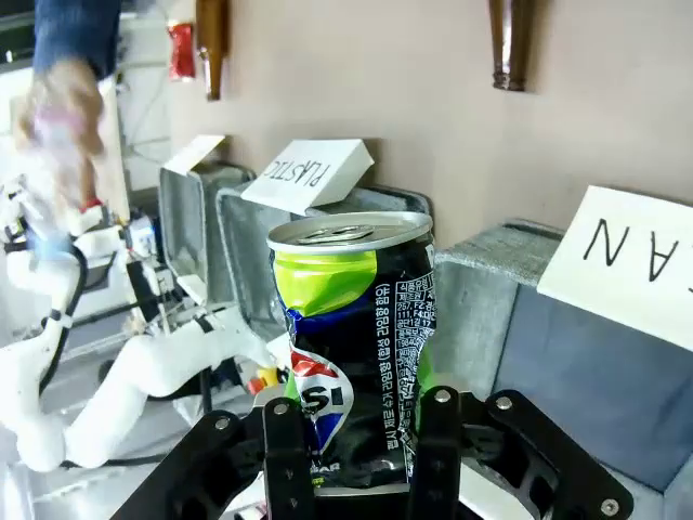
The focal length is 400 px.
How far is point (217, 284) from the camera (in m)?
0.612
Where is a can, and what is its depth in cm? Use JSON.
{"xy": [352, 271], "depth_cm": 10.1}
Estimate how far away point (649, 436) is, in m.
0.244
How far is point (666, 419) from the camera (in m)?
0.231
